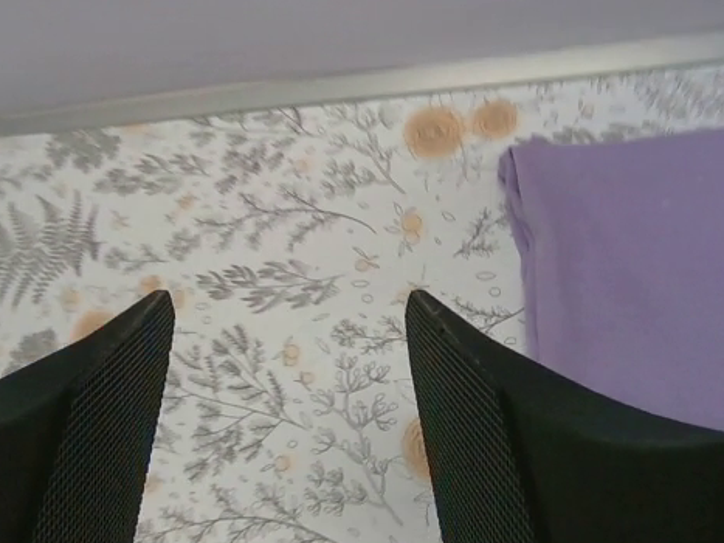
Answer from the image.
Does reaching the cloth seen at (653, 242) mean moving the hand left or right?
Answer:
right
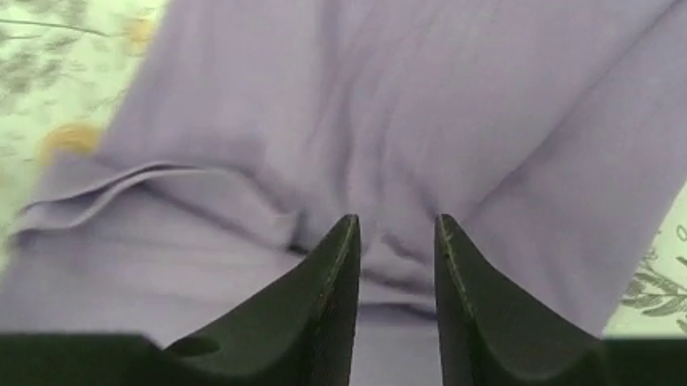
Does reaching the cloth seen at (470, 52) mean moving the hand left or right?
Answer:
right
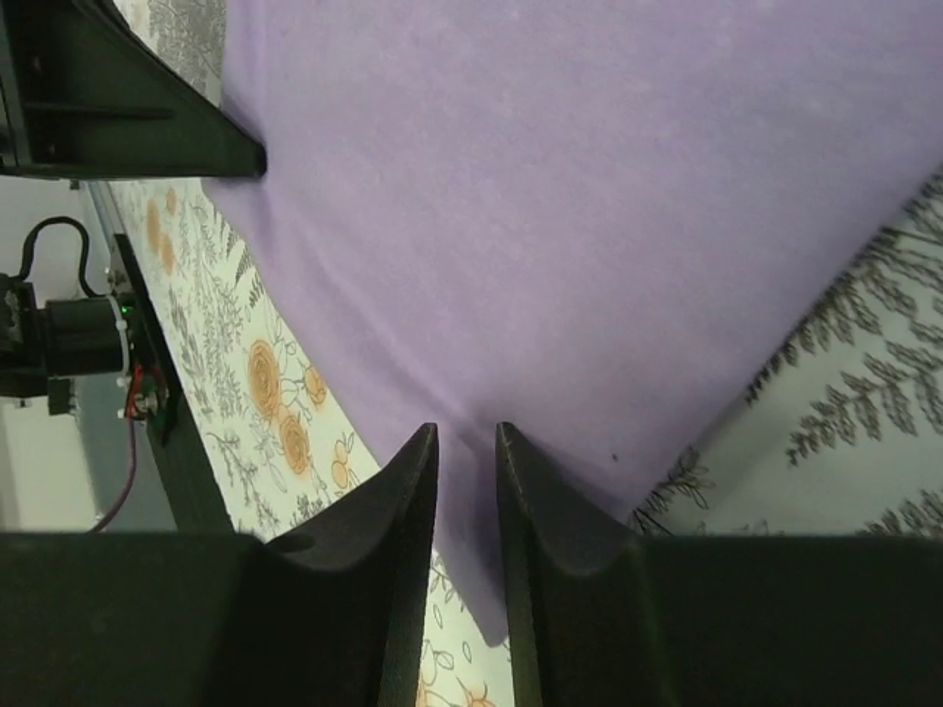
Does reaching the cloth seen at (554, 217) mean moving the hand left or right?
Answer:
right
